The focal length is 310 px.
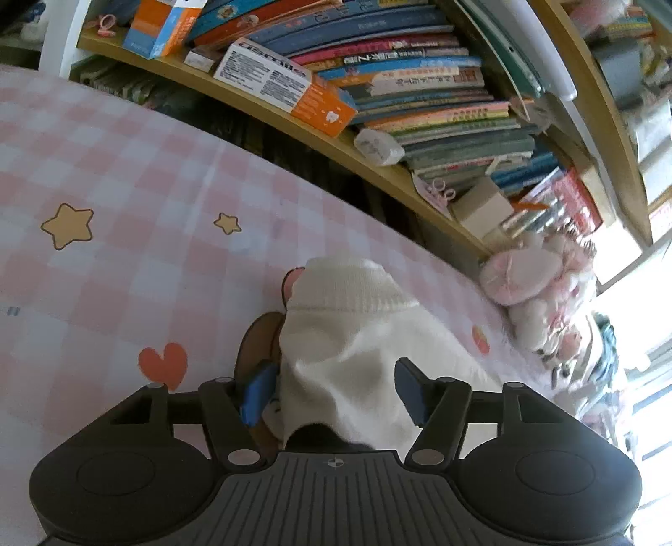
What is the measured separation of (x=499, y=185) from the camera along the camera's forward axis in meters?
0.41

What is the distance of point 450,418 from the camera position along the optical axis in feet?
0.25

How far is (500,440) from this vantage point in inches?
2.37

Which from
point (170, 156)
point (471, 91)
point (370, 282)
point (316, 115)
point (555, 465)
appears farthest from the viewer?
point (471, 91)

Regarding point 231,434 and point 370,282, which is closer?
point 231,434

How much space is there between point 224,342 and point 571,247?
1.653 feet

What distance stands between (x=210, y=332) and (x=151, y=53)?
0.858ft

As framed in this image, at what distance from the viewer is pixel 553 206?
423 millimetres

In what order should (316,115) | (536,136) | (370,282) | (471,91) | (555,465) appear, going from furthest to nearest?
1. (536,136)
2. (471,91)
3. (316,115)
4. (370,282)
5. (555,465)

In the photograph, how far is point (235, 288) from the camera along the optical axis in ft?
0.60

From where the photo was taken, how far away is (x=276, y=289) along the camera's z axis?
20.3 cm

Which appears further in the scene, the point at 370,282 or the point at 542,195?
the point at 542,195

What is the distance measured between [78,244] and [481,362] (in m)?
0.38

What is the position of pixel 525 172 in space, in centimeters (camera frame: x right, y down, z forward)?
(28.7, -17.9, 39.2)

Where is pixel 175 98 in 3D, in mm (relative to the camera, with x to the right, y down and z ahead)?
(-197, -233, 291)

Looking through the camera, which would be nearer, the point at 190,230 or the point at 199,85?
the point at 190,230

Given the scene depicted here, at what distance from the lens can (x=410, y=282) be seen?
12.36 inches

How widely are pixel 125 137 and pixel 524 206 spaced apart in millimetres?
477

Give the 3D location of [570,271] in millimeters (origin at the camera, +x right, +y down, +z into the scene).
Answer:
(353, -28, 380)

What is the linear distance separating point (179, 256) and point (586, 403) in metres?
0.62

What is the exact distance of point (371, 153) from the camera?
32.2 centimetres

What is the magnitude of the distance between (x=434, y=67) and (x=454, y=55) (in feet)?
0.10

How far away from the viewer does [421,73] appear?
29.3 cm
